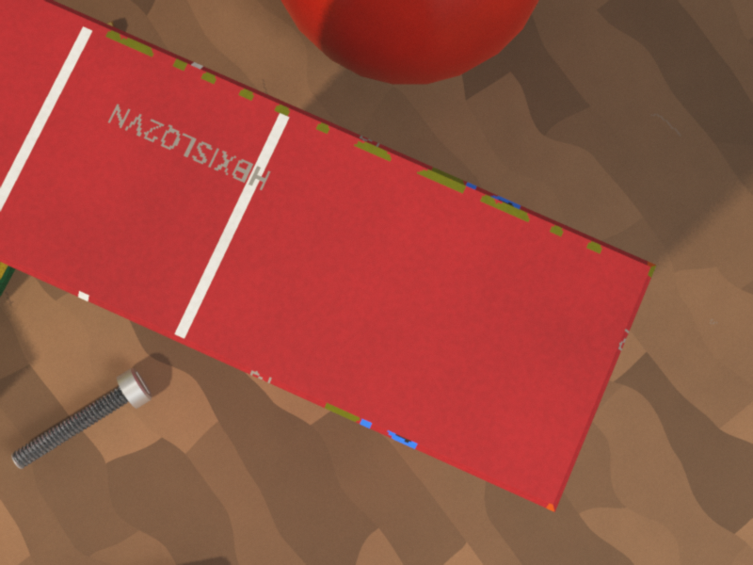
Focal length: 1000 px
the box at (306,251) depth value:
5.5 inches.
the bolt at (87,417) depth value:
11.8 inches.
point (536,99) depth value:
12.7 inches.
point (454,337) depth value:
5.5 inches.
